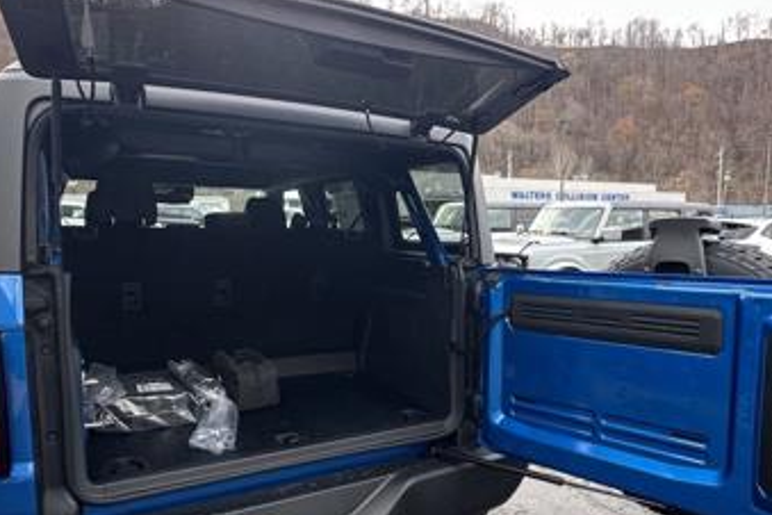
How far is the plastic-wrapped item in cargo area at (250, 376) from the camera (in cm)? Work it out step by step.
Endpoints: (214, 370), (278, 370)
Real size ≈ 29.6 cm
Size in the image = 278 - 214 = 64 px
Focal length ≈ 660 px
Distance = focal length · real size / size in the image = 660 · 29.6 / 64 = 305.2 cm
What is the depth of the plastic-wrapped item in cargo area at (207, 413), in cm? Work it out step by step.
Endpoints: (191, 360), (216, 455)
Real size ≈ 38.7 cm
Size in the image = √((216 - 191)² + (455 - 360)²) = 98 px
Distance = focal length · real size / size in the image = 660 · 38.7 / 98 = 260.6 cm
